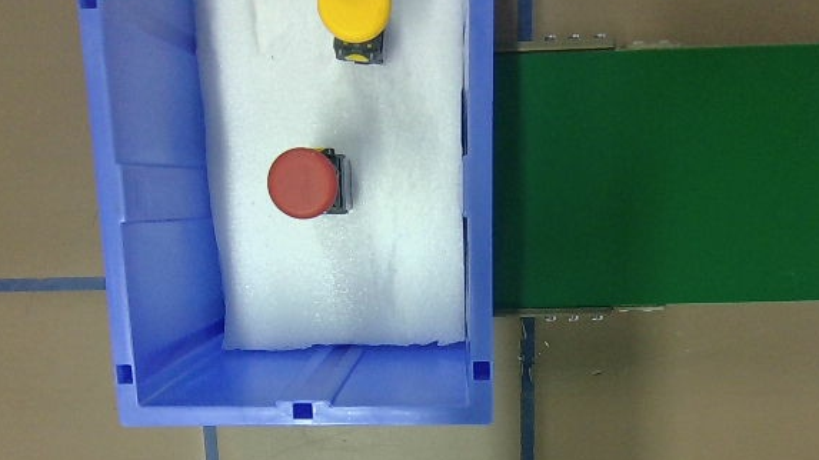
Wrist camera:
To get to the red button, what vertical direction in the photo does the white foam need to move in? up
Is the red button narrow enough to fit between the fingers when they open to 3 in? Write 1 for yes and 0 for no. 1
